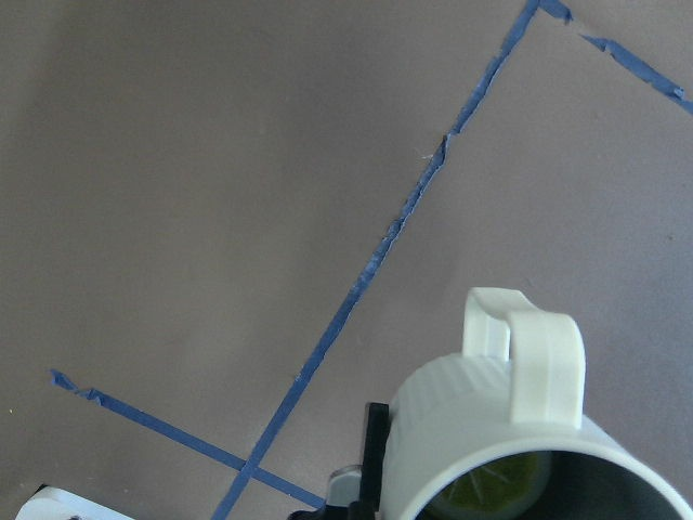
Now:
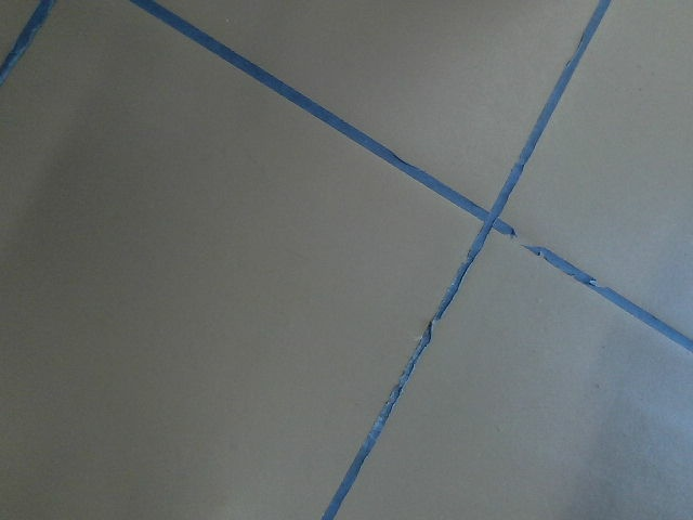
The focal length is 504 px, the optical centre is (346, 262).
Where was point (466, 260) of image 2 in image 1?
[499, 53]
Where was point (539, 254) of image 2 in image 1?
[604, 49]
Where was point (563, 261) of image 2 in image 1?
[639, 61]
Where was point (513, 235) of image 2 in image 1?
[569, 19]
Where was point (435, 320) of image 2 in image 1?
[452, 134]
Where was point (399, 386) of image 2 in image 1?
[400, 218]
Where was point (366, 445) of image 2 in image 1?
[356, 290]
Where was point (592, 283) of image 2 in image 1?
[678, 94]
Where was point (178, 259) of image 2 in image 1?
[116, 35]
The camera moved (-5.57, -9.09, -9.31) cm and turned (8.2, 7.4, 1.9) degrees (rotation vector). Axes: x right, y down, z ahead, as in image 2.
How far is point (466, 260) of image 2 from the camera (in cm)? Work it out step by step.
Same point in image 1: (499, 53)
Lens distortion: small
Without the rotation = (499, 53) rotated by (-8.2, -7.4, -1.9) degrees = (420, 134)
Parallax in y = 134 - 260 = -126 px
Pixels from centre = 134 - 262 = -128 px
Depth = (focal length · move down - pixels from centre · move ahead) / parallax = (504 · (-9.09) - (-128) · (-9.31)) / (-126) = (-4581.36 - 1191.68) / (-126) = -5773.04 / (-126) = 45.8 cm
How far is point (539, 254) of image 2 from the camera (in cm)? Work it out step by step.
Same point in image 1: (604, 49)
Lens distortion: small
Without the rotation = (604, 49) rotated by (-8.2, -7.4, -1.9) degrees = (511, 132)
Parallax in y = 132 - 254 = -122 px
Pixels from centre = 132 - 262 = -130 px
Depth = (focal length · move down - pixels from centre · move ahead) / parallax = (504 · (-9.09) - (-130) · (-9.31)) / (-122) = (-4581.36 - 1210.3) / (-122) = -5791.66 / (-122) = 47.5 cm
